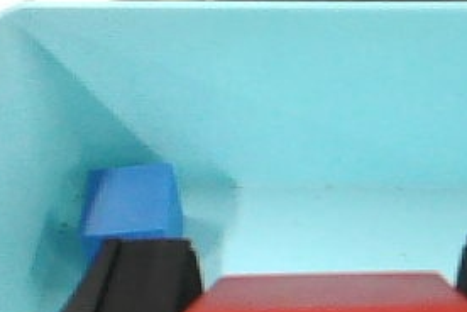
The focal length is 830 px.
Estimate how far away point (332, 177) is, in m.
0.381
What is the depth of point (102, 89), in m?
0.353
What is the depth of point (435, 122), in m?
0.357
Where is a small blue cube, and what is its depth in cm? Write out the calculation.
Pixel: (134, 204)
Edge pixels: (83, 214), (177, 196)
Size in pixels = √((177 - 83)² + (214 - 196)²) = 96 px
Physical size ≈ 3.7 cm
Depth = focal length · physical size / size in pixels = 830 · 3.7 / 96 = 32.0 cm
